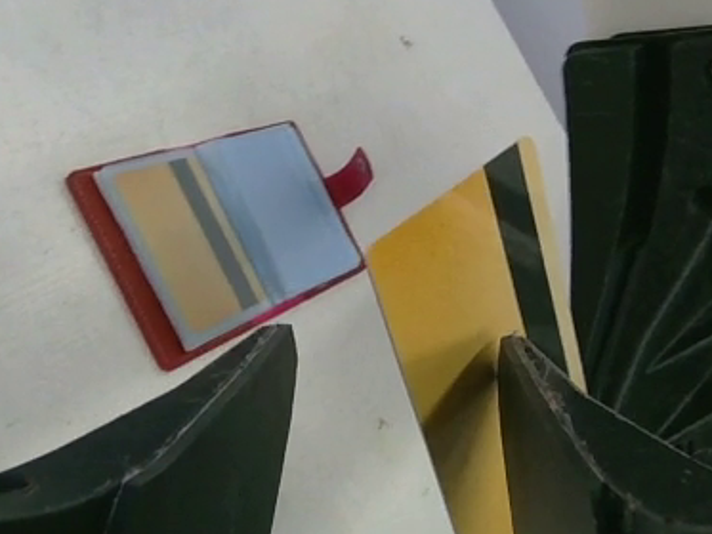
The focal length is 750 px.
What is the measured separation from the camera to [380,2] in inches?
23.40

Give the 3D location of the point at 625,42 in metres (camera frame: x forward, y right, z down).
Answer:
(0.203, 0.075, -0.063)

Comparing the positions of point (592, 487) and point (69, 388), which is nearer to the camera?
point (592, 487)

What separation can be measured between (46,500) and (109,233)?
1.002ft

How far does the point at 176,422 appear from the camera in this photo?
9.8 centimetres

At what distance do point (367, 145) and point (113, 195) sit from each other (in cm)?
20.5

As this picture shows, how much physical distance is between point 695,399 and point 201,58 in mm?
344

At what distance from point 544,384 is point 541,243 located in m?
0.054

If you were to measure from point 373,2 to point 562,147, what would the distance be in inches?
9.98

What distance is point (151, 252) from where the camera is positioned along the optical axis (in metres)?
0.367

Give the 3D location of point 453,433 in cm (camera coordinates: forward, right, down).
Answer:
(14.6, 1.9, 3.3)

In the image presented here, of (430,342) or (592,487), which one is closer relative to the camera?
(592,487)

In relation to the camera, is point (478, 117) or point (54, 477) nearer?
point (54, 477)

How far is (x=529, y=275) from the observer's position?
15.7 centimetres

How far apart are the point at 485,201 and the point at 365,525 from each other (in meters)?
0.302

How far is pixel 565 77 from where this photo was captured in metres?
0.210

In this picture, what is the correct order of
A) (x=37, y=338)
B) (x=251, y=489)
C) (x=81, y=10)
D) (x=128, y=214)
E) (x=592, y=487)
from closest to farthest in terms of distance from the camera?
(x=592, y=487) < (x=251, y=489) < (x=37, y=338) < (x=128, y=214) < (x=81, y=10)

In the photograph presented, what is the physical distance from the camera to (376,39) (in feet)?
1.877

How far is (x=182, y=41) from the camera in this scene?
0.439 m

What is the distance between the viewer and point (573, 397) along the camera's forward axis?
10.4 cm

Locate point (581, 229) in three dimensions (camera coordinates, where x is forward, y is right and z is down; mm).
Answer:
(202, 62, -10)

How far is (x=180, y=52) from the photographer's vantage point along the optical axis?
1.424ft

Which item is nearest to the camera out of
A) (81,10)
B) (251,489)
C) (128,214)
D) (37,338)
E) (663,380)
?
(251,489)
